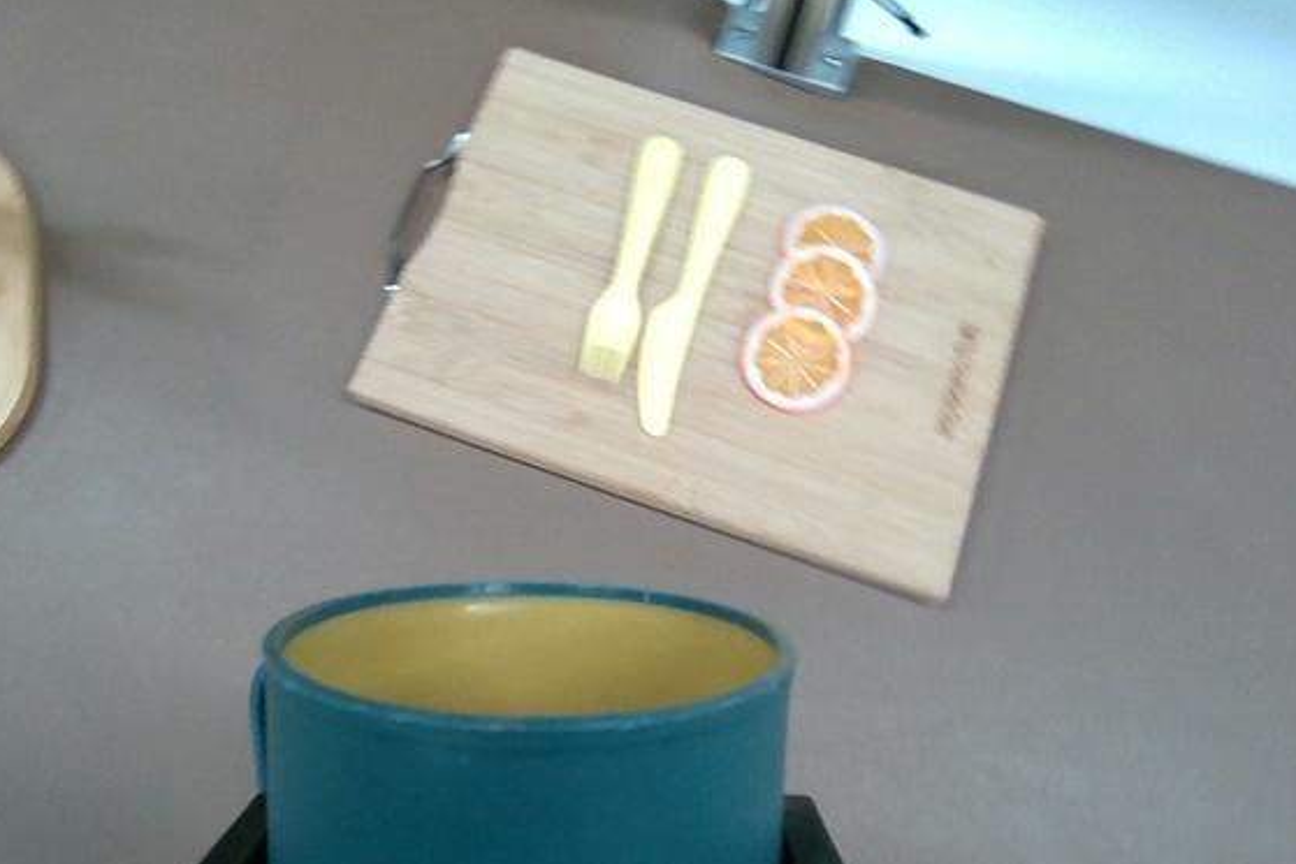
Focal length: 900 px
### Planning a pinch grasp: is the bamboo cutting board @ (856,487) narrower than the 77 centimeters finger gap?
yes

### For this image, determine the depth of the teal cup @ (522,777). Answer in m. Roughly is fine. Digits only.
0.10

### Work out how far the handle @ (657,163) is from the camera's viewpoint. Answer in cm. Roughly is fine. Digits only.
51

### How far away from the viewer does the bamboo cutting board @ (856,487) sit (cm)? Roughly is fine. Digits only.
47

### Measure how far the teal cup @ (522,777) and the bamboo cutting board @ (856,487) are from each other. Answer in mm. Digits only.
399

